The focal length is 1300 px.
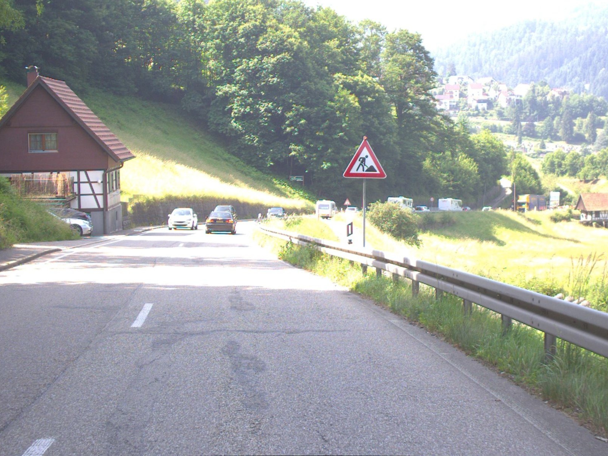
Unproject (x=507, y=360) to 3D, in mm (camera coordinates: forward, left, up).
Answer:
(12081, -1882, -1218)

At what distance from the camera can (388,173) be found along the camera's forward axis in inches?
988

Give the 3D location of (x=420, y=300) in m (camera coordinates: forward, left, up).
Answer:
(18.50, -1.66, -1.02)

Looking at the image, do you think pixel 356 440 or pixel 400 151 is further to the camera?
pixel 400 151

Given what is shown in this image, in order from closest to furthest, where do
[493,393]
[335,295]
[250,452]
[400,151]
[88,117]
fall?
[250,452] < [493,393] < [335,295] < [400,151] < [88,117]

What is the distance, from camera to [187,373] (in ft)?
38.7

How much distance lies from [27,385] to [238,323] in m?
6.11

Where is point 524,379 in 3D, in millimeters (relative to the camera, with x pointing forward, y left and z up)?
(11254, -1901, -1300)

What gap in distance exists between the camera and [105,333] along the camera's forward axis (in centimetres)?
1533

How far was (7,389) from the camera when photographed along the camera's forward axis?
10.8m

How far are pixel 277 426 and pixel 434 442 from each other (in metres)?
1.16

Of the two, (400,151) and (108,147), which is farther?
(108,147)

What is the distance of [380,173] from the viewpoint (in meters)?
25.1

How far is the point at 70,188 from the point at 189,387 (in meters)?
56.6

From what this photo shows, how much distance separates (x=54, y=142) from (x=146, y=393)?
2392 inches

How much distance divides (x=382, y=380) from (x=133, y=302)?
951 centimetres

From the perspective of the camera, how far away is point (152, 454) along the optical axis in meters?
7.95

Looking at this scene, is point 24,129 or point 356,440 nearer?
point 356,440

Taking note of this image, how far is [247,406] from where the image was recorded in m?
9.77

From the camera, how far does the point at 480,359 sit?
42.6 feet

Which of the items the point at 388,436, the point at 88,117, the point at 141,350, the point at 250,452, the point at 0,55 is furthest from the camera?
the point at 88,117

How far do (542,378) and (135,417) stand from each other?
3.52m

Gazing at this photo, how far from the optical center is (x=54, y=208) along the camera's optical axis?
58.2 meters
